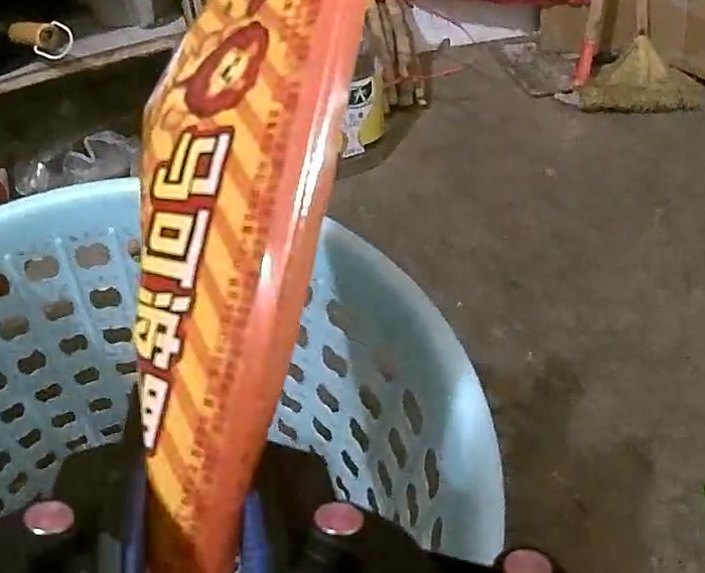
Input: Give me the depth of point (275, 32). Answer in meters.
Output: around 0.091 meters
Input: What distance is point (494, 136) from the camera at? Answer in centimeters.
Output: around 114.2 centimeters
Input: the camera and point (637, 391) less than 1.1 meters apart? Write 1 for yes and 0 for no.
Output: 1
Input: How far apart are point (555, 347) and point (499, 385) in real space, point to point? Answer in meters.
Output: around 0.104 meters
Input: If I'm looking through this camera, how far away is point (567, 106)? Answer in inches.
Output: around 47.9 inches
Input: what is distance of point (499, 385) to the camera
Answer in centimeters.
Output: around 78.0 centimeters
